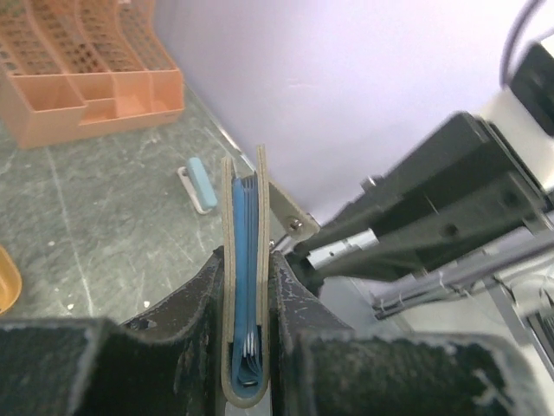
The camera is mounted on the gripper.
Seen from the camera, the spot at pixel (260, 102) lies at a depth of 89.2 cm.
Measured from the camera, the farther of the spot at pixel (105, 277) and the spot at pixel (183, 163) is the spot at pixel (183, 163).
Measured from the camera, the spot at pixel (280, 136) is 90.4 cm away.
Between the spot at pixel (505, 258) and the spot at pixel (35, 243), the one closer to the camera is the spot at pixel (35, 243).
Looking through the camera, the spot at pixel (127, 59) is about 80.9 cm away.
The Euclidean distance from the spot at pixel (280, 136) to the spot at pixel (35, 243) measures 57.0 cm.
